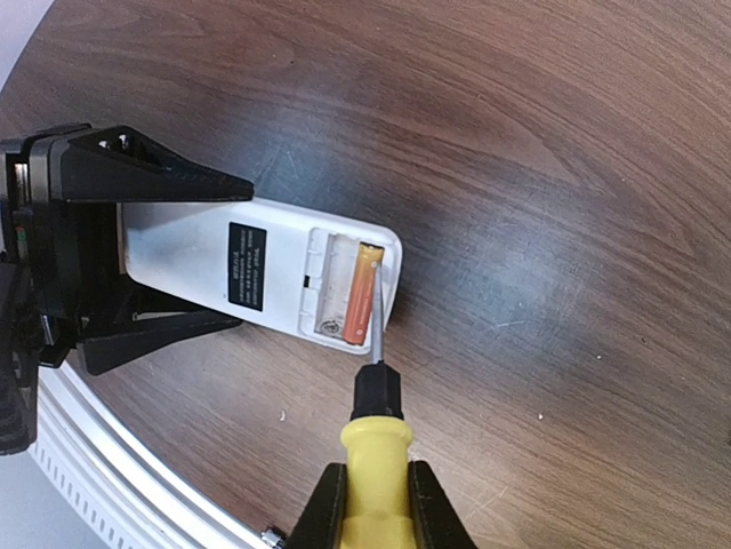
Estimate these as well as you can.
Estimate how far from the lens the battery near (361, 292) is. Measure in inches. Number only.
=> 5.9
What distance separates the screwdriver near (375, 458) from the camera? Measure in inches. Number only.
=> 3.2
I want to know how far the battery near (361, 292) is from pixel (231, 439). Measure in inches. Number only.
=> 5.2
Measure the straight-line distance from pixel (474, 483) to the screwdriver near (375, 458). Measure in inches. Number only.
=> 5.1
Work out how far pixel (160, 57) is from the camera's viewpoint. Measure in inches. Number only.
=> 9.4
Please compute the straight-line distance between pixel (556, 276) and pixel (538, 390). Measure in inches. Number only.
=> 2.3
Estimate the distance between the camera and pixel (556, 276). Measure in inches. Number only.
=> 7.0
